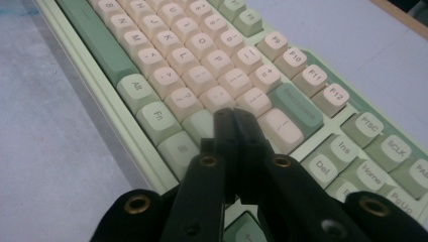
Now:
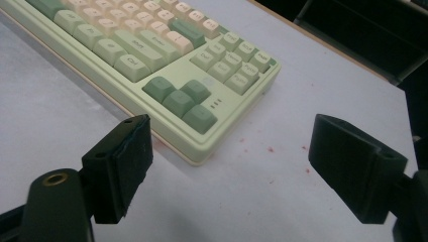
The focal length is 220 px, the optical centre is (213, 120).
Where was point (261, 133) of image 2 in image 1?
out of view
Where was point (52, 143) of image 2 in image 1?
out of view
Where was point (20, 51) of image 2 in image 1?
[77, 126]
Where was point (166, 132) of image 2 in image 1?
out of view
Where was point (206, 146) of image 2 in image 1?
out of view
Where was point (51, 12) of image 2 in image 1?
[115, 77]
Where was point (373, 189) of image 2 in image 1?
on the gripper
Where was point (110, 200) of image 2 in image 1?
on the gripper
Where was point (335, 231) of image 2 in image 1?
out of view
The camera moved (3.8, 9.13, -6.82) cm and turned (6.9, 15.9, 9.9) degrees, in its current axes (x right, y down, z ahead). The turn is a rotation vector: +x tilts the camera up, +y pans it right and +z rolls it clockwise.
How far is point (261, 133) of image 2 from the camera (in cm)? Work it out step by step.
In image 1: out of view, so can't triangulate
Depth ≈ 20.4 cm
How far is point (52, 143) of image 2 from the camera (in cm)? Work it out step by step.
In image 1: out of view, so can't triangulate
Depth ≈ 13.7 cm
